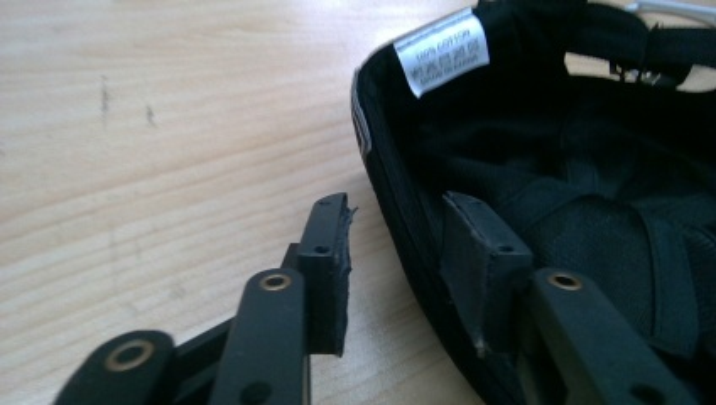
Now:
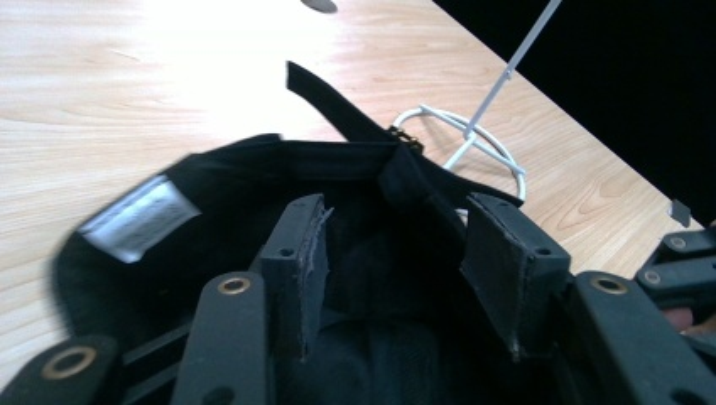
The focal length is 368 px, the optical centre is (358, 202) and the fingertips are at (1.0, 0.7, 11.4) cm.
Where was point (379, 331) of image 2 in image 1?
[650, 210]
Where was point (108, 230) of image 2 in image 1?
[412, 53]
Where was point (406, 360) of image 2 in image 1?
[694, 246]
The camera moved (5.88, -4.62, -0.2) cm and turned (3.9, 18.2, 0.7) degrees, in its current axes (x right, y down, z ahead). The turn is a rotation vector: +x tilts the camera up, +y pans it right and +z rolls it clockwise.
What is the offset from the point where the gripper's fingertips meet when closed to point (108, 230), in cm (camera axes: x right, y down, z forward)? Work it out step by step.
In image 1: (412, 53)
Lens distortion: small
Without the rotation = (412, 53) rotated by (-3.9, -18.2, -0.7) degrees = (293, 81)
Parallax in x = 293 - 108 = 185 px
Pixels from centre = 293 - 358 = -65 px
Depth = (focal length * move right - pixels from centre * move ahead) / parallax = (368 * 5.88 - (-65) * (-0.2)) / 185 = (2163.84 - 13) / 185 = 2150.84 / 185 = 11.6 cm
Right of the camera = (x - centre x) * depth / focal length = (108 - 358) * 11.6 / 368 = -7.9 cm
Down from the camera = (y - centre y) * depth / focal length = (230 - 202) * 11.6 / 368 = 0.9 cm
Offset = (right, down, depth) - fingertips = (-7.9, 0.9, 11.6) - (1.0, 0.7, 11.4) = (-8.9, 0.2, 0.2) cm
Between the fingers? no
